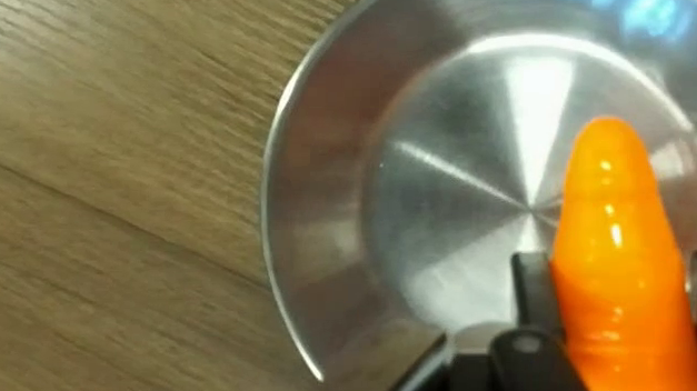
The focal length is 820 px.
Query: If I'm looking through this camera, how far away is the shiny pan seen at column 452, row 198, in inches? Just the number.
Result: 8.8
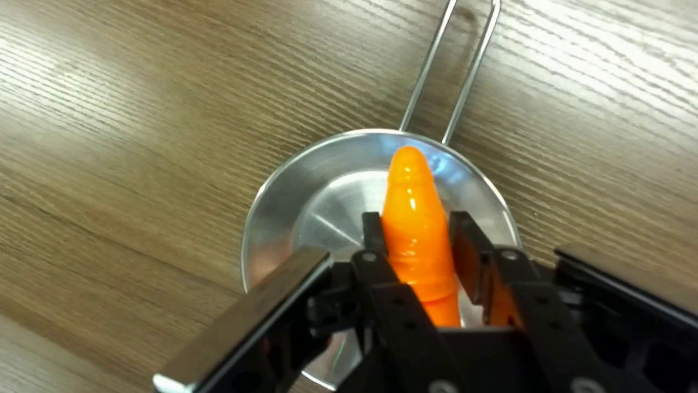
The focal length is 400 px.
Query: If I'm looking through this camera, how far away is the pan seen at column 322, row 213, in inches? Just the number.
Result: 8.6
